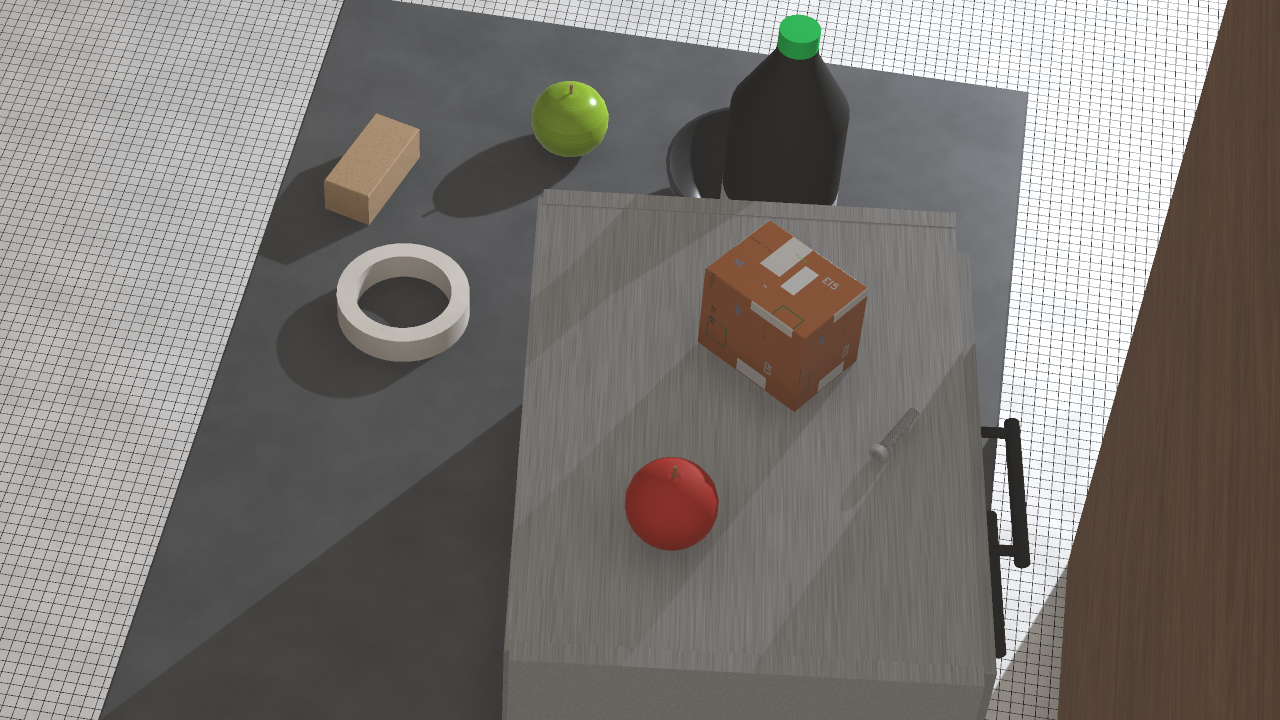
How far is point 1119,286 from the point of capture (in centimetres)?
313.7

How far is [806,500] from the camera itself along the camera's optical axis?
5.843ft

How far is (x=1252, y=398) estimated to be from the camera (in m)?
1.84

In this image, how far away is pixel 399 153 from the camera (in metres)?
2.24

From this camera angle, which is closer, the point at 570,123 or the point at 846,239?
the point at 846,239

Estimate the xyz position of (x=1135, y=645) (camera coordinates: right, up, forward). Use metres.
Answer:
(0.406, -0.234, 2.243)

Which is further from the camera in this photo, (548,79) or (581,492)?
(548,79)

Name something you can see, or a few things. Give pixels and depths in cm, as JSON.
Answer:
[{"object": "box", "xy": [782, 315], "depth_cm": 178.5}]

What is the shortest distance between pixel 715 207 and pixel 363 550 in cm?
36.4

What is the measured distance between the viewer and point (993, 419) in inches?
83.83

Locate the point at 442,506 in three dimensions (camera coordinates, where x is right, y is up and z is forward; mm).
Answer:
(-147, -109, 2046)

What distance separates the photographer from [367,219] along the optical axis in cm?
222.5

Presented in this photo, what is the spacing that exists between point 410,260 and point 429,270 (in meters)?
0.02

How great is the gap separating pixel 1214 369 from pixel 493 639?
0.57m

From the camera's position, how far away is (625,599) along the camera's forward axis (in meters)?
1.72

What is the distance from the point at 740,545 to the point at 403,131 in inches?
25.24

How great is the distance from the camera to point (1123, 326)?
10.160 feet

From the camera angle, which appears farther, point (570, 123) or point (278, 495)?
point (570, 123)
